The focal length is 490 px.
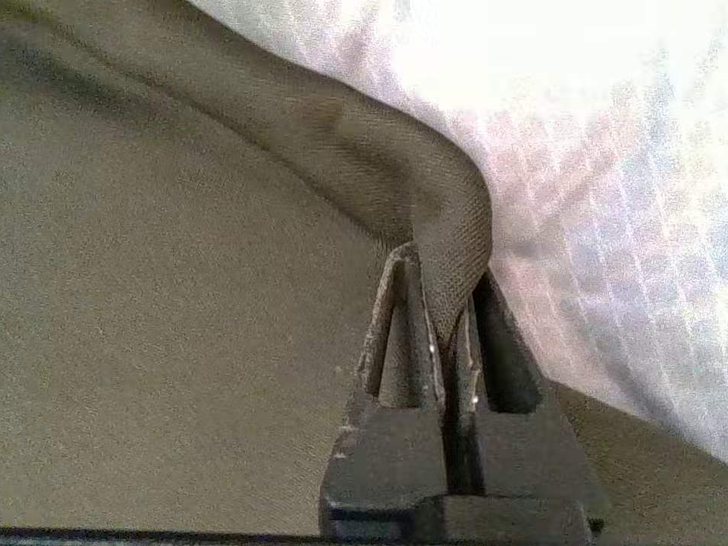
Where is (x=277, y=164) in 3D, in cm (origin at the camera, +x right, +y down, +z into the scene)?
(-2.2, -2.8, 12.7)

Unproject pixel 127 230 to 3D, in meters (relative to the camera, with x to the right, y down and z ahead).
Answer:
(-0.063, -0.012, 0.135)

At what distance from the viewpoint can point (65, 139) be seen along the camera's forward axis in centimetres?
13.4

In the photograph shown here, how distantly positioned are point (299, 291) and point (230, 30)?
65 mm

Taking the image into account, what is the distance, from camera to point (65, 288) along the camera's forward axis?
136mm

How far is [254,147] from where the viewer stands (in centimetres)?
12.7

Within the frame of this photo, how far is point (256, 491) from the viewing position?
130mm

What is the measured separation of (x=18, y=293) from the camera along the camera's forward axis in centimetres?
13.6

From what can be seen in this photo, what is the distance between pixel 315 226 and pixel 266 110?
0.106ft

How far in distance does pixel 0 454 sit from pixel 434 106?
14.4 centimetres

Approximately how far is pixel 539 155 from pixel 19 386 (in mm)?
148

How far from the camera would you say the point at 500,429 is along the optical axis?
0.249 ft

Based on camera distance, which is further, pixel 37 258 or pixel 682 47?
pixel 37 258

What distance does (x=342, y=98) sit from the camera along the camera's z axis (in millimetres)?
109

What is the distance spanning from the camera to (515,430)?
0.247 feet

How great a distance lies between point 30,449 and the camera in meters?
0.134

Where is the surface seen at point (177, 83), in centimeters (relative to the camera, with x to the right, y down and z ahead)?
(-4.2, -4.3, 11.2)

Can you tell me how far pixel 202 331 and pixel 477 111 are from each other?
0.300 feet
